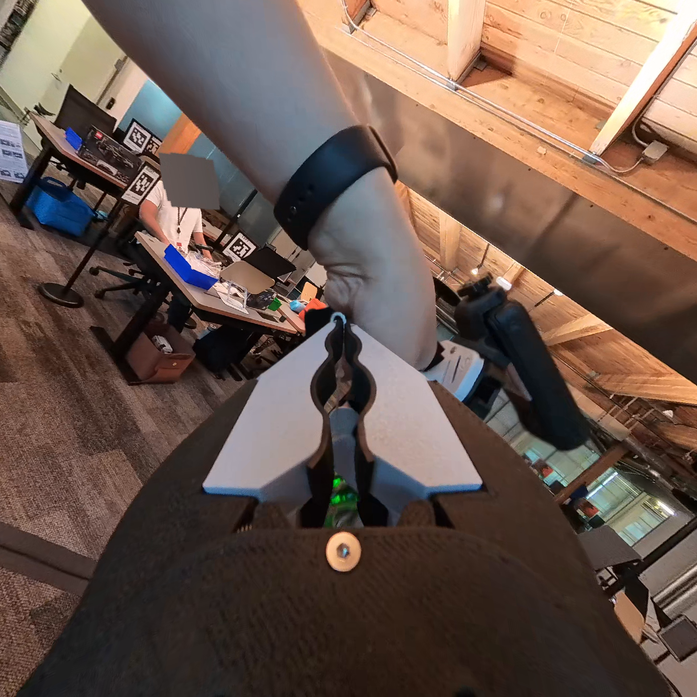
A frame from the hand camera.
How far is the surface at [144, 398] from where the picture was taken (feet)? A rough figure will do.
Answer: Approx. 6 feet
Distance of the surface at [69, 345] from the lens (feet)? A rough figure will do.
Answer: Approx. 6 feet
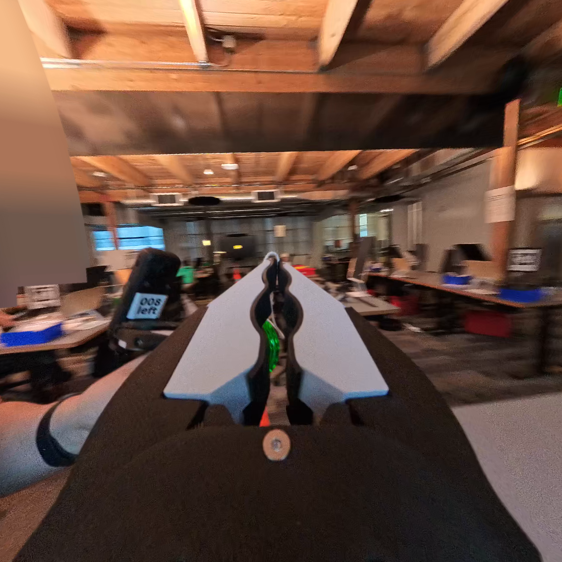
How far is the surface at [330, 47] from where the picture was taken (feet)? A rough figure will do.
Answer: Approx. 7 feet
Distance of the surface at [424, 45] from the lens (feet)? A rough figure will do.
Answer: Approx. 9 feet
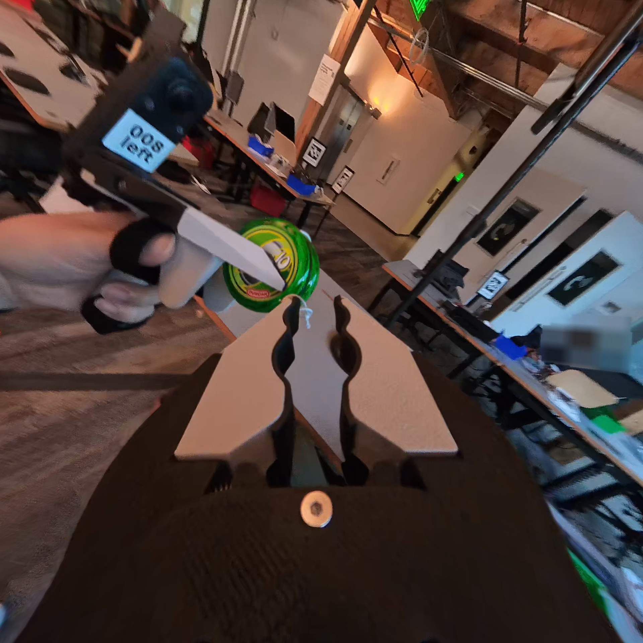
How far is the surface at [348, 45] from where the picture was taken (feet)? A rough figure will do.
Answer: Approx. 10 feet
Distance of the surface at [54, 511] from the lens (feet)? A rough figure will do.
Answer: Approx. 3 feet
